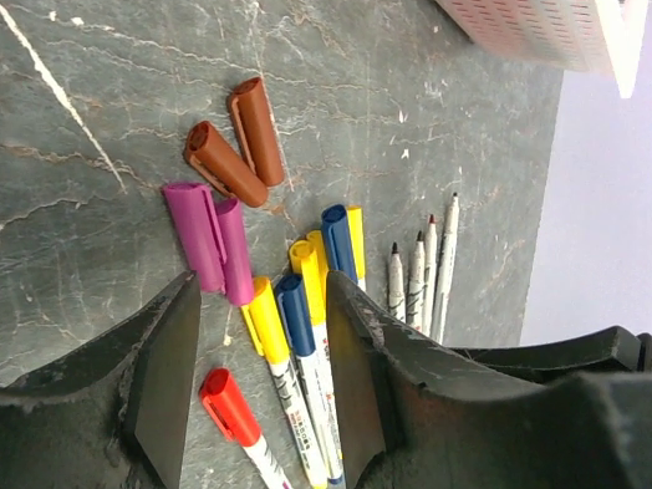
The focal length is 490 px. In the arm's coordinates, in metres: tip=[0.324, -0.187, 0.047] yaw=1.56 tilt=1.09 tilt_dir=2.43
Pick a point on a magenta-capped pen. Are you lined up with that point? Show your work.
Magenta-capped pen: pixel (190, 202)
Spot straight below the gripper: (192, 267)
Error right in the picture ≈ -0.004 m
Error up in the picture ≈ 0.023 m
Picture right, in the arm's axes = (cos(yaw), sin(yaw)) = (cos(1.56), sin(1.56)) = (0.011, 1.000)
Picture up, in the arm's axes = (-sin(yaw), cos(yaw)) = (-1.000, 0.011)
Move = error right · picture right + error up · picture up = -0.004 · (0.011, 1.000) + 0.023 · (-1.000, 0.011) = (-0.023, -0.004) m
Goal = tip + move = (0.324, -0.187) + (-0.023, -0.004) = (0.301, -0.191) m
Length of the move = √((-0.023)² + (-0.004)²) = 0.023 m
Lined up (within 0.02 m)? 0.023 ≥ 0.02, so no
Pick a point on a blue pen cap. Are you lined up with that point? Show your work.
Blue pen cap: pixel (290, 291)
Spot straight below the gripper: (192, 267)
Error right in the picture ≈ 0.055 m
Error up in the picture ≈ -0.021 m
Picture right, in the arm's axes = (cos(yaw), sin(yaw)) = (cos(1.56), sin(1.56)) = (0.011, 1.000)
Picture up, in the arm's axes = (-sin(yaw), cos(yaw)) = (-1.000, 0.011)
Move = error right · picture right + error up · picture up = 0.055 · (0.011, 1.000) + (-0.021) · (-1.000, 0.011) = (0.022, 0.055) m
Goal = tip + move = (0.324, -0.187) + (0.022, 0.055) = (0.346, -0.132) m
Length of the move = √(0.022² + 0.055²) = 0.059 m
Lined up (within 0.02 m)? 0.059 ≥ 0.02, so no
